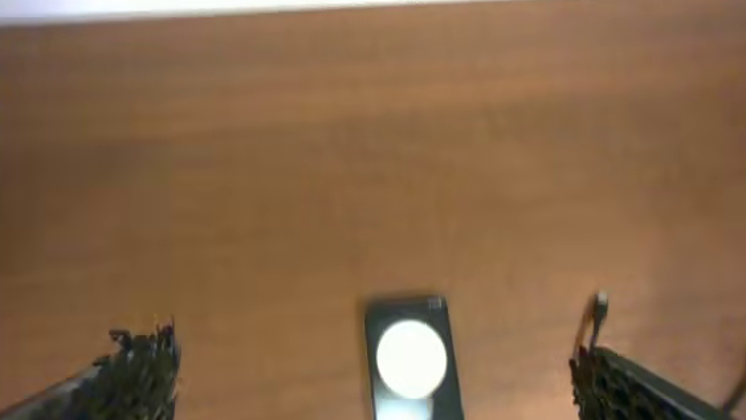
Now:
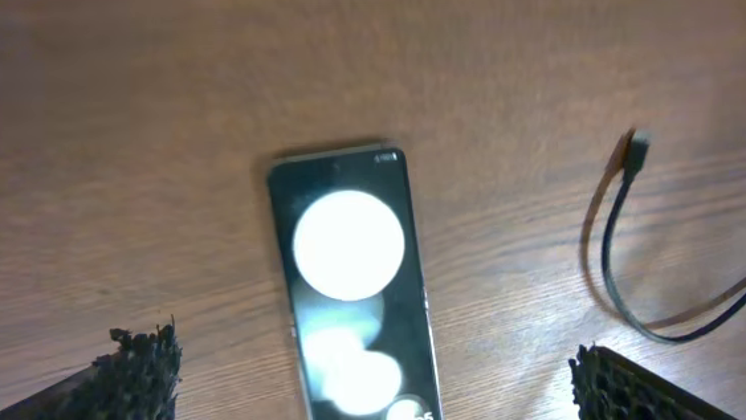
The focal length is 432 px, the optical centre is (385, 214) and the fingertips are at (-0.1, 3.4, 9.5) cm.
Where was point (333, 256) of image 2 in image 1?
[401, 363]
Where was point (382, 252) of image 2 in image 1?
[432, 364]
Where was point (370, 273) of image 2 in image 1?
[424, 378]
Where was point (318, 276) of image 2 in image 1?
[391, 379]
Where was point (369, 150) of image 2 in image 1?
[424, 295]
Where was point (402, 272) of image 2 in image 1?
[444, 380]
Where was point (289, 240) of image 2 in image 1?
[374, 350]
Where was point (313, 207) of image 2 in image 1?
[390, 329]
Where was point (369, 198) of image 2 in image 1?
[424, 326]
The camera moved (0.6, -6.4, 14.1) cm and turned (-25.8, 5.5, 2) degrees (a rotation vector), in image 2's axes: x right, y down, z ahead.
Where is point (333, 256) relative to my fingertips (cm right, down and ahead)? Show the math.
Same point in image 1: (401, 363)
Lens distortion: small
Without the rotation = (401, 363) rotated by (25.8, -5.5, -2) degrees = (361, 163)
Shift in y = 163 - 256 = -93 px
Pixels from centre = 163 - 214 = -51 px
Depth = (focal length * move down - pixels from centre * move ahead) / shift = (432 * (-6.4) - (-51) * 14.1) / (-93) = (-2764.8 - (-719.1)) / (-93) = -2045.7 / (-93) = 22.0 cm
Right of the camera = (x - centre x) * depth / focal length = (333 - 385) * 22.0 / 432 = -2.6 cm
Down from the camera = (y - centre y) * depth / focal length = (256 - 214) * 22.0 / 432 = 2.1 cm
From the fingertips = (right, down, depth) - fingertips = (-2.6, 2.1, 22.0) - (-0.1, 3.4, 9.5) = (-2.5, -1.3, 12.5) cm
Between the fingers? no
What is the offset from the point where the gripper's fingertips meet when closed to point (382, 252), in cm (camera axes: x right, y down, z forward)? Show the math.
Same point in image 1: (432, 364)
Lens distortion: small
Without the rotation = (432, 364) rotated by (25.8, -5.5, -2) degrees = (390, 162)
Shift in y = 162 - 252 = -90 px
Pixels from centre = 162 - 214 = -52 px
Depth = (focal length * move down - pixels from centre * move ahead) / shift = (432 * (-6.4) - (-52) * 14.1) / (-90) = (-2764.8 - (-733.2)) / (-90) = -2031.6 / (-90) = 22.6 cm
Right of the camera = (x - centre x) * depth / focal length = (382 - 385) * 22.6 / 432 = -0.2 cm
Down from the camera = (y - centre y) * depth / focal length = (252 - 214) * 22.6 / 432 = 2.0 cm
From the fingertips = (right, down, depth) - fingertips = (-0.2, 2.0, 22.6) - (-0.1, 3.4, 9.5) = (-0.1, -1.4, 13.1) cm
Between the fingers? no
